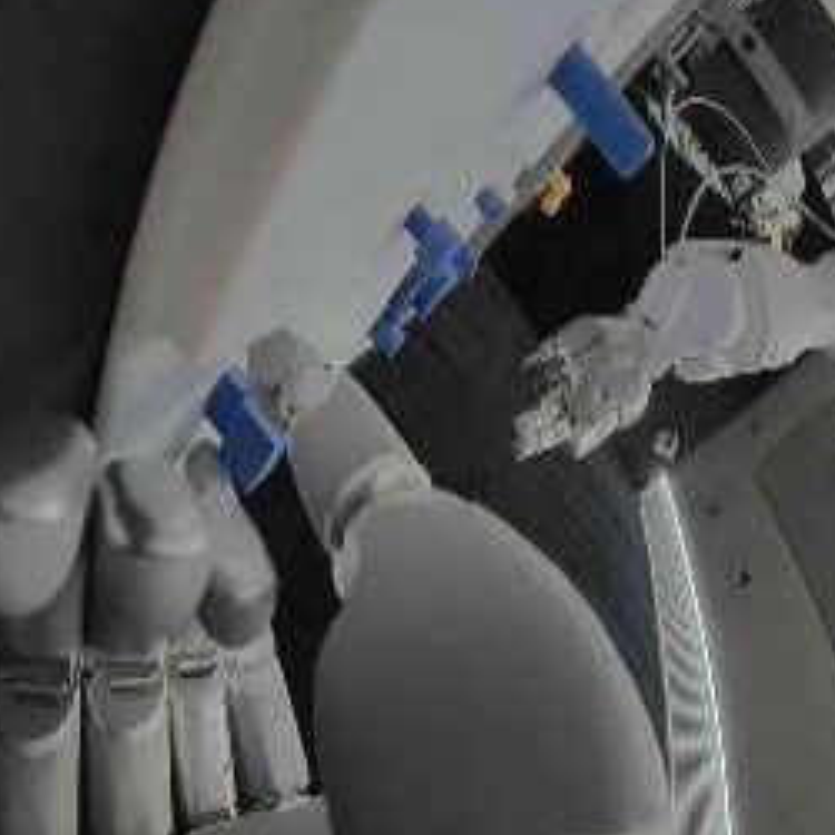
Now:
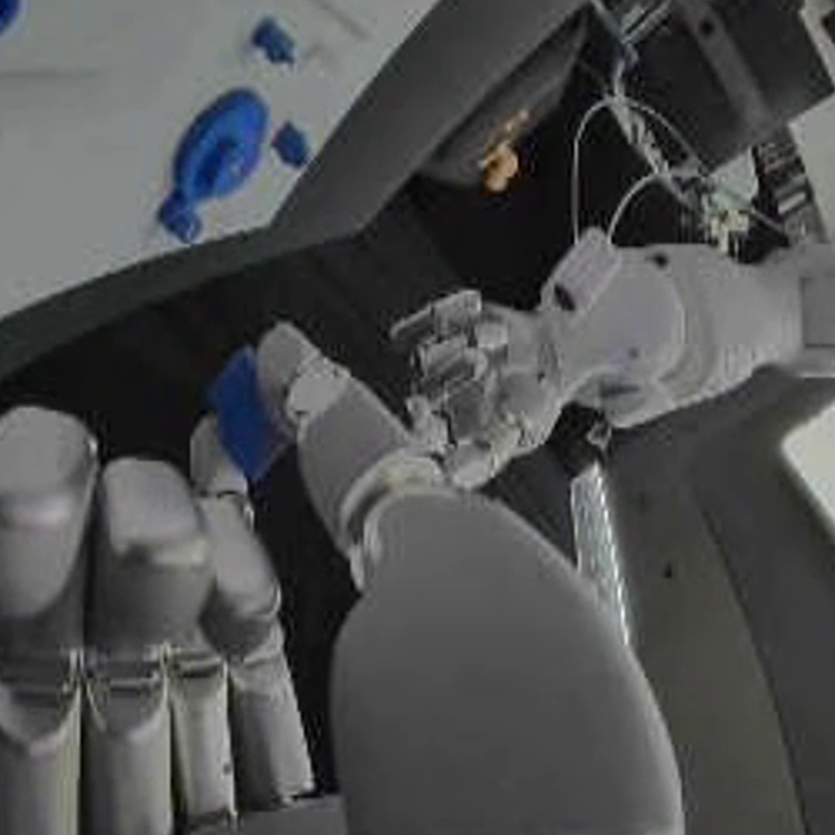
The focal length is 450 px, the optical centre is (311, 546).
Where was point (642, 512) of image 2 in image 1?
[714, 518]
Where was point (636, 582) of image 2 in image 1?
[709, 589]
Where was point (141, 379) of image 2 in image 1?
hidden
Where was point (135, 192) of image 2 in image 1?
[368, 316]
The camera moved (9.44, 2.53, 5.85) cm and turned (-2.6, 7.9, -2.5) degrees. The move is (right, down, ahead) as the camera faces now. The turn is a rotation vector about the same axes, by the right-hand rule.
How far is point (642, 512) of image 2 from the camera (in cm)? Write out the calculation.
In image 1: (714, 518)
Lens distortion: too large to triangulate
Depth ~ 214.0 cm
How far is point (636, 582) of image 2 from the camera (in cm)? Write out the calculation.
In image 1: (709, 589)
Lens distortion: too large to triangulate
Depth ~ 193.4 cm
